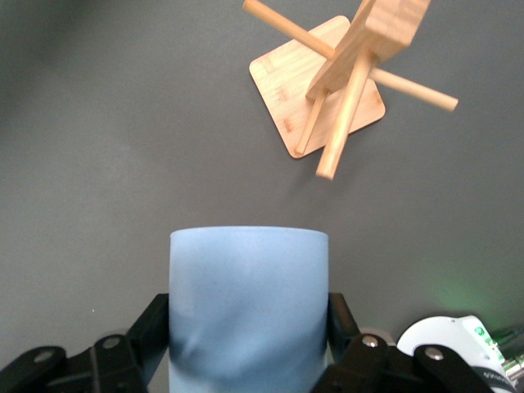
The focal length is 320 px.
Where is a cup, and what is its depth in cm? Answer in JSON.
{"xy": [248, 286], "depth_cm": 11.2}
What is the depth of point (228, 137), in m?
0.502
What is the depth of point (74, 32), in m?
0.477
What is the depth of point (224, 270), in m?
0.113
